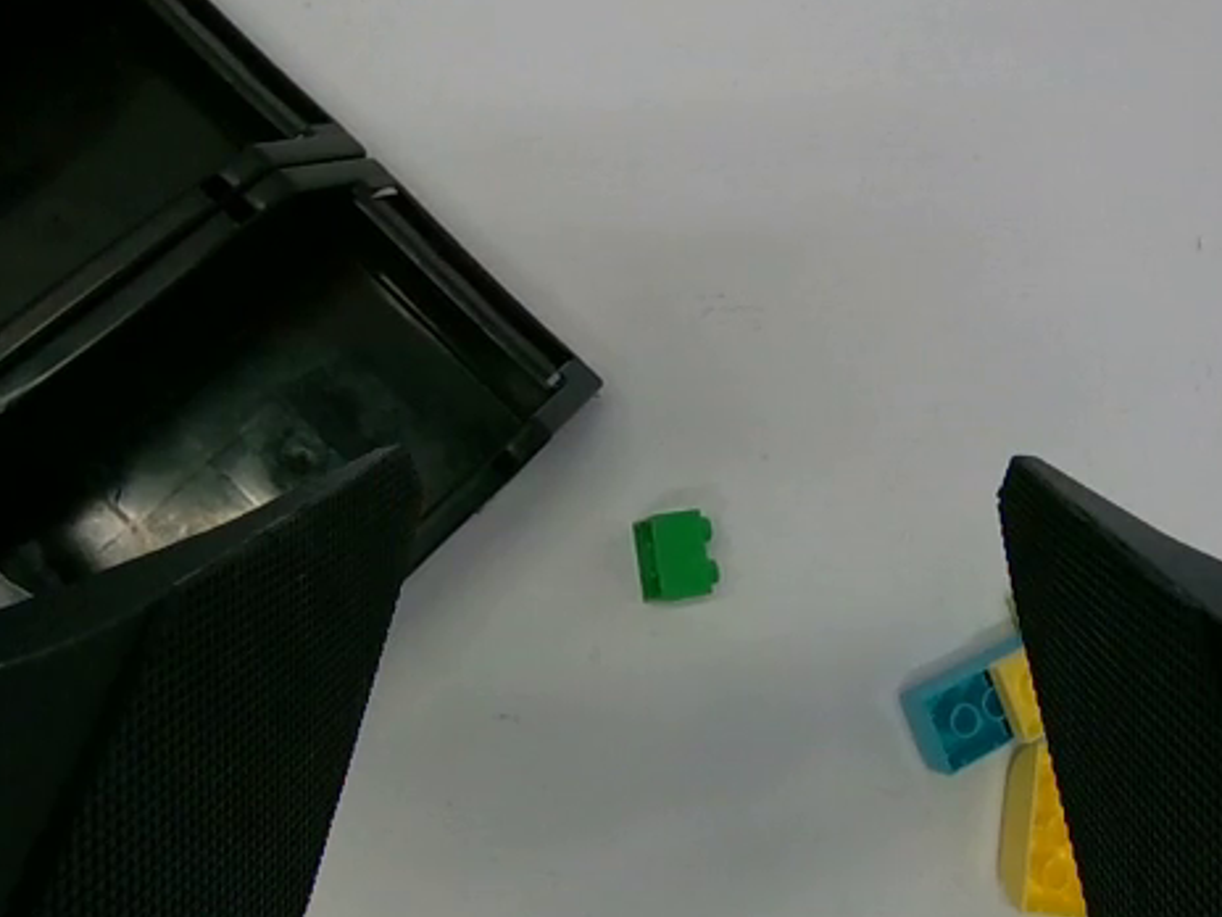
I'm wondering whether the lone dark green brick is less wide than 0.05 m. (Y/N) Y
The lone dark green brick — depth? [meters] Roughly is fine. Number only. 0.37
